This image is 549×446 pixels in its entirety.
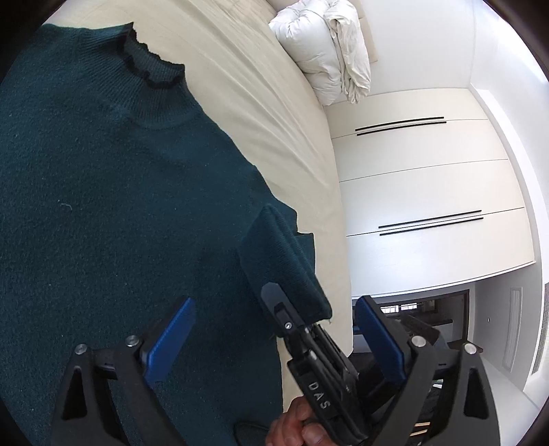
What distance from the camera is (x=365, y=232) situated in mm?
1601

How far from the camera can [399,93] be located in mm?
1573

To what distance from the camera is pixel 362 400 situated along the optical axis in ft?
0.348

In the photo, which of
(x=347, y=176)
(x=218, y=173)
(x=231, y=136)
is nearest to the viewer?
(x=218, y=173)

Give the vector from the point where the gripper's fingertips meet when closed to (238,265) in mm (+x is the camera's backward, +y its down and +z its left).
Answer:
(-94, -4, 39)

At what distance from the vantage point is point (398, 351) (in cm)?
6.4

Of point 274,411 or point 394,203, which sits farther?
point 394,203

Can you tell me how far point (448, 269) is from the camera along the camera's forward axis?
1.208 m

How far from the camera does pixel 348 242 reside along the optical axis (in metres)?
1.665

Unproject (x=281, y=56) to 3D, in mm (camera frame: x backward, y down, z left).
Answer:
(-598, -705, -25)

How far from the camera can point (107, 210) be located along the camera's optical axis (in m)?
0.104

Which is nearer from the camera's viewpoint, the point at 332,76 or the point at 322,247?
the point at 322,247

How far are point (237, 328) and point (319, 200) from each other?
1.569ft

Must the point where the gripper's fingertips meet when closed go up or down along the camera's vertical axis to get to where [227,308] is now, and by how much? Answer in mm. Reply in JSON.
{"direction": "down", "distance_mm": 39}

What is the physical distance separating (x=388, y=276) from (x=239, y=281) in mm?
1566

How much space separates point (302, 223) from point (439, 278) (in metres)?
1.484

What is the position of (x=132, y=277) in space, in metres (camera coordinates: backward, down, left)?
(-0.118, 0.028, 0.098)

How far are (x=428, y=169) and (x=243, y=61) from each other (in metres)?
1.772

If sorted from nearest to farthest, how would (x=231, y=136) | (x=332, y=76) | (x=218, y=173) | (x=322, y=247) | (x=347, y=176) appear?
(x=218, y=173) < (x=231, y=136) < (x=322, y=247) < (x=332, y=76) < (x=347, y=176)

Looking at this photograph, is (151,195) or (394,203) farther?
(394,203)

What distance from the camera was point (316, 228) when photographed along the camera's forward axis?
541mm

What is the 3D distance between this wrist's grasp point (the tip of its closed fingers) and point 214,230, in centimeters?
9.9

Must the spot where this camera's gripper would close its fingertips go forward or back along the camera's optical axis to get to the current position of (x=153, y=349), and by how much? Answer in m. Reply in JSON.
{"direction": "back", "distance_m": 0.070}

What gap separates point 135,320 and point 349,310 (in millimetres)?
833

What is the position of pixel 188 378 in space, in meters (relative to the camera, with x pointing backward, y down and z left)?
(-0.139, 0.123, 0.075)

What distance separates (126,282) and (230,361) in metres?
0.138

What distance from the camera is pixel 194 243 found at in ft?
0.576
